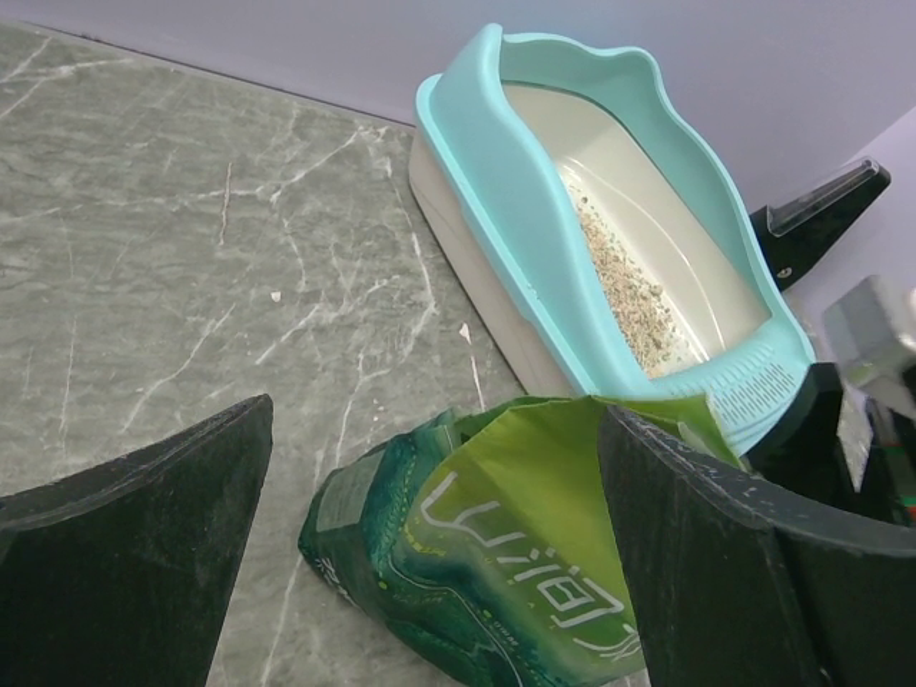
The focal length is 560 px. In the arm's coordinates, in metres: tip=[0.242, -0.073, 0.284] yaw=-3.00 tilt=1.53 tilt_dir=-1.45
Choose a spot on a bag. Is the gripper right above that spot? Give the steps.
Bag: pixel (465, 533)
Going straight down, the gripper lands at: (266, 612)
Offset right in the image ≈ 0.055 m
Offset up in the image ≈ 0.006 m
Image right, in the arm's axes = (cos(yaw), sin(yaw)) = (cos(-3.00), sin(-3.00)) = (-0.990, -0.141)
Image up, in the arm's axes = (-sin(yaw), cos(yaw)) = (0.141, -0.990)
Move = offset right * image right + offset up * image up = 0.055 * (-0.990, -0.141) + 0.006 * (0.141, -0.990) = (-0.054, -0.014) m
New position = tip + move = (0.242, -0.073) + (-0.054, -0.014) = (0.188, -0.087) m
Length of the move = sqrt((-0.054)^2 + (-0.014)^2) = 0.056 m
Lined up (within 0.02 m)? 0.056 >= 0.02, so no
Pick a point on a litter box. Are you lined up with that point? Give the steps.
Litter box: pixel (525, 182)
Going straight down, the gripper lands at: (266, 612)
Offset right in the image ≈ 0.118 m
Offset up in the image ≈ 0.311 m
Image right, in the arm's axes = (cos(yaw), sin(yaw)) = (cos(-3.00), sin(-3.00)) = (-0.990, -0.141)
Image up, in the arm's axes = (-sin(yaw), cos(yaw)) = (0.141, -0.990)
Move = offset right * image right + offset up * image up = 0.118 * (-0.990, -0.141) + 0.311 * (0.141, -0.990) = (-0.073, -0.325) m
New position = tip + move = (0.242, -0.073) + (-0.073, -0.325) = (0.169, -0.398) m
Length of the move = sqrt((-0.073)^2 + (-0.325)^2) = 0.333 m
Lined up (within 0.02 m)? 0.333 >= 0.02, so no
